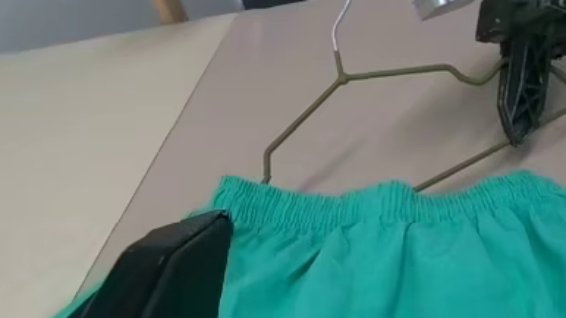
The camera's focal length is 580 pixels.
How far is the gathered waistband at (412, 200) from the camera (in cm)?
36.6
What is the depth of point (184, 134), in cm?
51.3
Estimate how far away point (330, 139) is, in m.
0.453
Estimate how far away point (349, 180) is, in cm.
40.8
